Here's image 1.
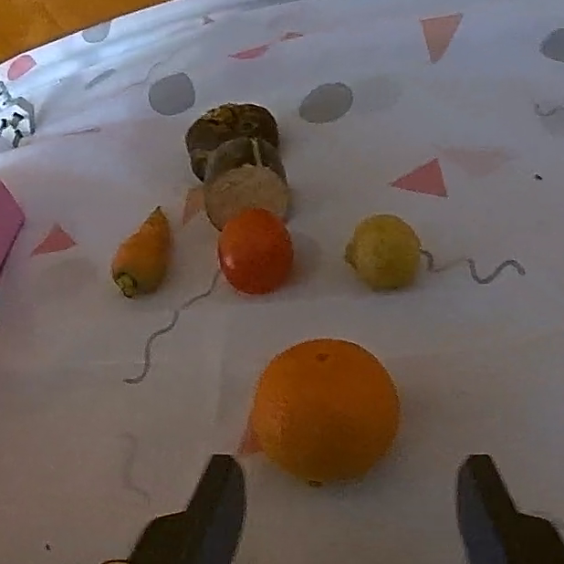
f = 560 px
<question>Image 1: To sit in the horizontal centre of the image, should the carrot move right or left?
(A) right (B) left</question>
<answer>(A)</answer>
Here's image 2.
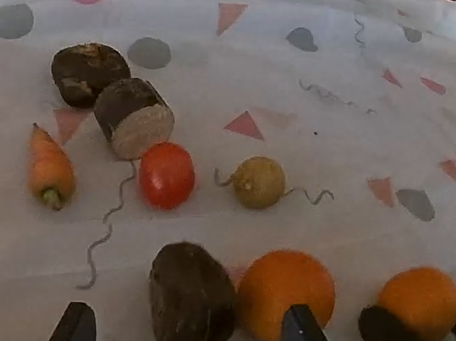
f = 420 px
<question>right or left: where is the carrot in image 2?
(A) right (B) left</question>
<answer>(B)</answer>
